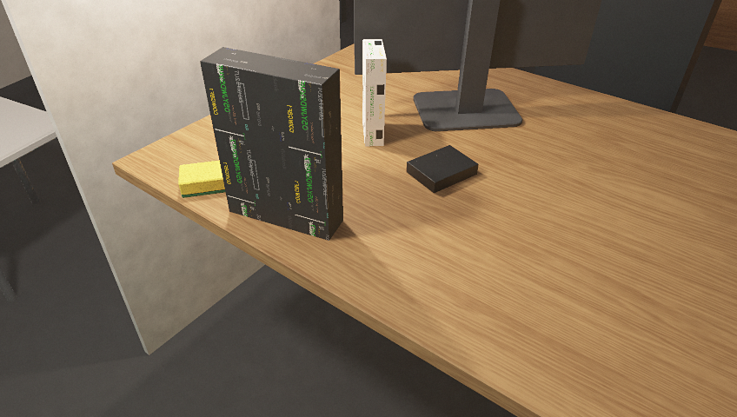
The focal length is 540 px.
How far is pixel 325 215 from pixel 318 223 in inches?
1.02

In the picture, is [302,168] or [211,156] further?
[211,156]

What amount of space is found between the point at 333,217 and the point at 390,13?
1.489 feet

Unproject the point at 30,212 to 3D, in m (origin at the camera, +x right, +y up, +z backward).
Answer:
(-1.313, -0.015, -2.086)

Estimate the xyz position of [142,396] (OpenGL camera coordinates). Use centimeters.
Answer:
(-62.2, -51.7, -147.4)

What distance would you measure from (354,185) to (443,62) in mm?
354

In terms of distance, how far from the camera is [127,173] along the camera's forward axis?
3.358 feet

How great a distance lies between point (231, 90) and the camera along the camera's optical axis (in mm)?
766

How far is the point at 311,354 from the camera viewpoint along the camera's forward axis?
1.586 m

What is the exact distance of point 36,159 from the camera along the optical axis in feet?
7.784

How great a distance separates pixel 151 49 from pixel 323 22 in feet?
1.951

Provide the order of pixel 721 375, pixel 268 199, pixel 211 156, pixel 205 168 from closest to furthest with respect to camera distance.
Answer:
pixel 721 375 → pixel 268 199 → pixel 205 168 → pixel 211 156

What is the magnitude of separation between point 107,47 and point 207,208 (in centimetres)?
46.4

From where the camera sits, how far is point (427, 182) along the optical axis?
3.215 ft

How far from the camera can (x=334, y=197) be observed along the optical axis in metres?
0.845

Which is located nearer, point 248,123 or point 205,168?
point 248,123

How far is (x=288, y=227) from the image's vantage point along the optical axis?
89.1cm

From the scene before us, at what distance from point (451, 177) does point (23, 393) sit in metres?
1.334

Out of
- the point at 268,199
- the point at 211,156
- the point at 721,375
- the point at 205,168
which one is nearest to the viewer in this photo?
the point at 721,375

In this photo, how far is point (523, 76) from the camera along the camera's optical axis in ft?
4.473

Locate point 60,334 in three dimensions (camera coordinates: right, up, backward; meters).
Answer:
(-0.939, -0.383, -1.635)

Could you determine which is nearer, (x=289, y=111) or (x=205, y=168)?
(x=289, y=111)

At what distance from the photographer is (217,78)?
0.762 metres
